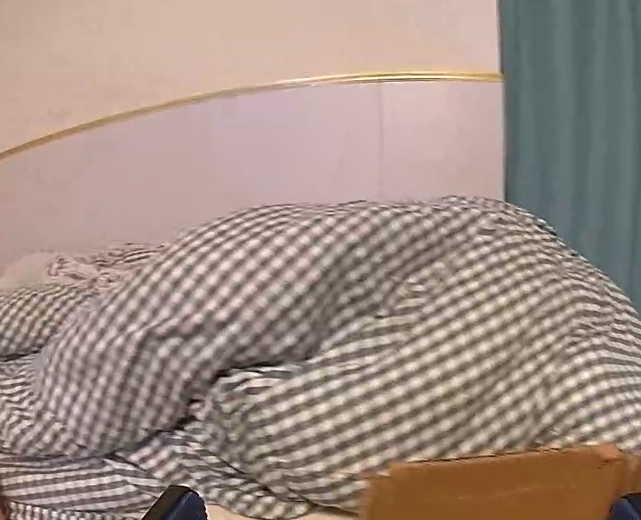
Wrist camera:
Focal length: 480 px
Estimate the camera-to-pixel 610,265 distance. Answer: 4.3ft.
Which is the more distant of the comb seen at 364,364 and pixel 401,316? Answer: I don't see a comb.
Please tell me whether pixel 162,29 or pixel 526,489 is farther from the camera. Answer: Pixel 162,29.
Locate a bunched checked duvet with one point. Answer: 293,337
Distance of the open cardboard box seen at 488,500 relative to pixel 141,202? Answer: 4.3ft.
